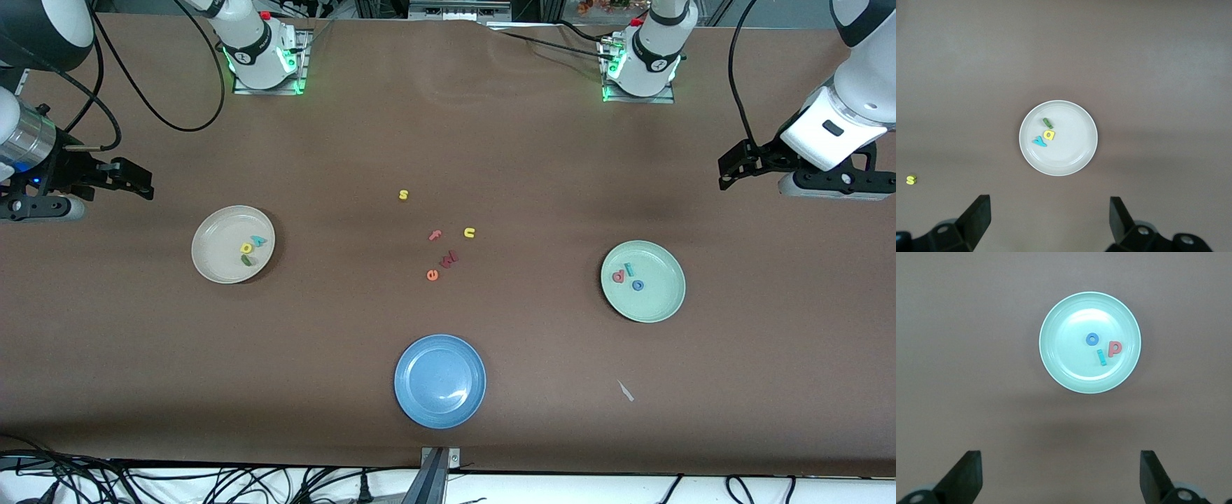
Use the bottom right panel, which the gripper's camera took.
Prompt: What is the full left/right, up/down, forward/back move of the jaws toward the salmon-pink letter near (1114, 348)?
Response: Right by 8.1 centimeters; up by 4.0 centimeters; forward by 38.0 centimeters

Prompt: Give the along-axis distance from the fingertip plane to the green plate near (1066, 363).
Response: About 37.9 centimeters

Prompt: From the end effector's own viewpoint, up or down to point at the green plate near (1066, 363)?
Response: Up

